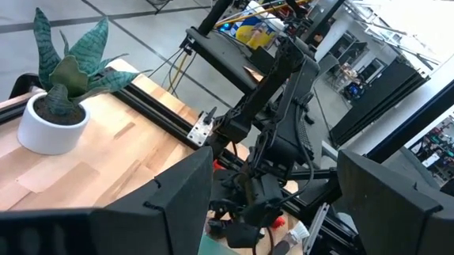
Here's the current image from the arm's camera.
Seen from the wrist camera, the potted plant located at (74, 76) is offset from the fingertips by 28.6 centimeters left.
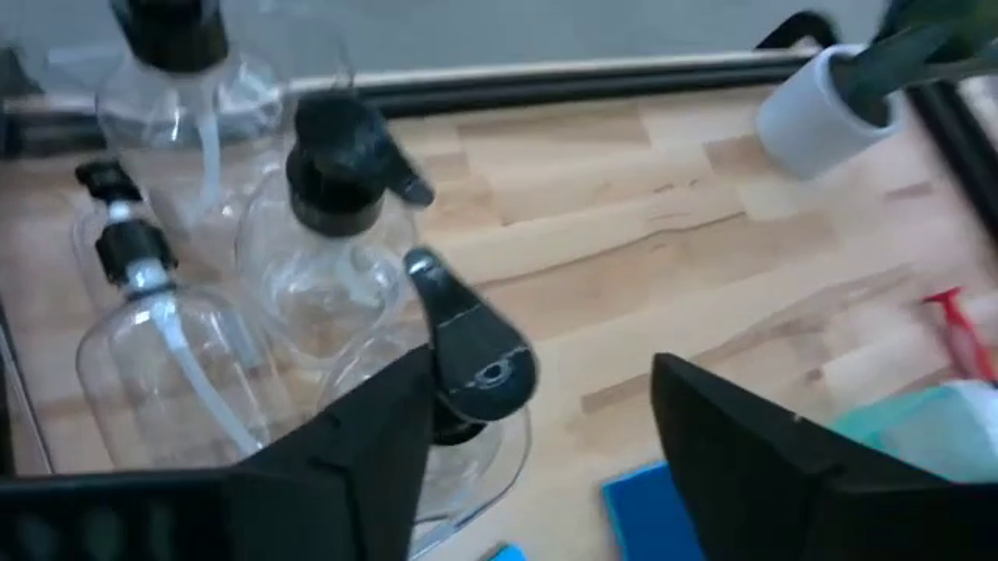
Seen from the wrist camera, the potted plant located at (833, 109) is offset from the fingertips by 26.5 centimeters right.
